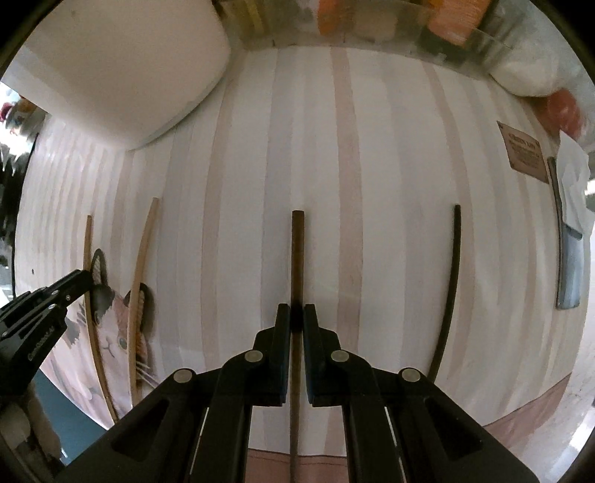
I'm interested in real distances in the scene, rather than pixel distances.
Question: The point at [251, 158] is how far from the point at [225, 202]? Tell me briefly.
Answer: Close to 26mm.

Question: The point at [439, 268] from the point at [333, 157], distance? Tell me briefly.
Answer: Just about 78mm.

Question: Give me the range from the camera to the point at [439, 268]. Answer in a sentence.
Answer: That's 102mm.

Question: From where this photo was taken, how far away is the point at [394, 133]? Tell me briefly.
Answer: 103mm or so.

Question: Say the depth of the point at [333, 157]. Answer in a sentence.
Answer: The point at [333, 157] sits about 106mm away.

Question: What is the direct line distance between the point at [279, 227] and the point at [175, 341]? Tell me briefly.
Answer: approx 91mm

